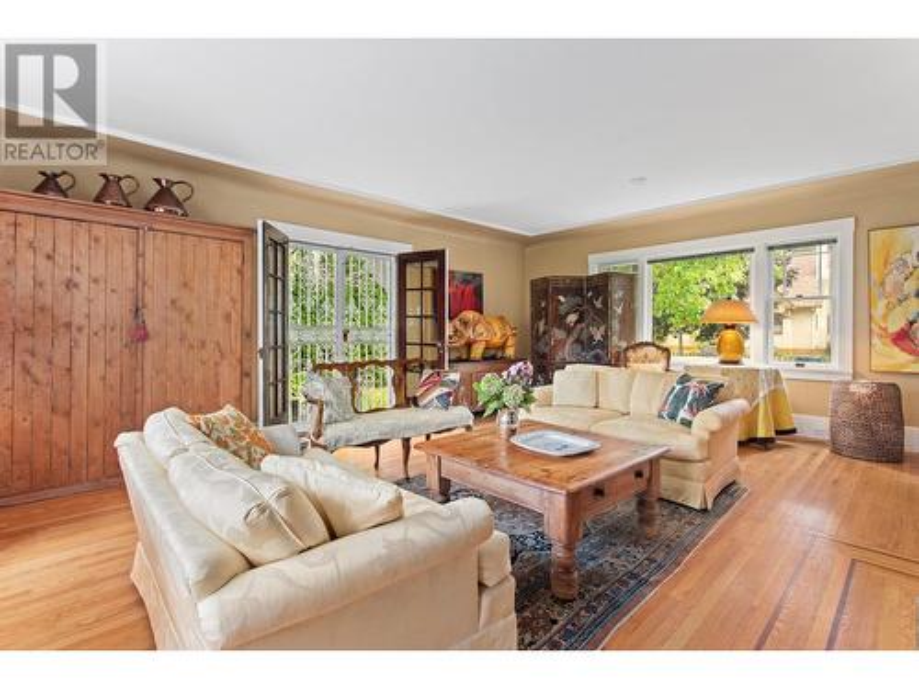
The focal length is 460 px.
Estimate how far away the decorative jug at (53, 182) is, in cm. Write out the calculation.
Edges: (31, 192), (74, 177)
Physical span ≈ 30.5 cm
Span in the image = √((74 - 31)² + (192 - 177)²) = 46 px
Depth = focal length × physical span / span in the image = 460 × 30.5 / 46 = 305.0 cm
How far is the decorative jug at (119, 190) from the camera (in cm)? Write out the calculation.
Edges: (92, 200), (138, 181)
Physical span ≈ 35.1 cm
Span in the image = √((138 - 92)² + (200 - 181)²) = 50 px
Depth = focal length × physical span / span in the image = 460 × 35.1 / 50 = 322.9 cm
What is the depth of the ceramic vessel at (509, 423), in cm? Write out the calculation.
Edges: (507, 408), (507, 438)
Physical span ≈ 19.0 cm
Span in the image = 438 - 408 = 30 px
Depth = focal length × physical span / span in the image = 460 × 19.0 / 30 = 291.3 cm
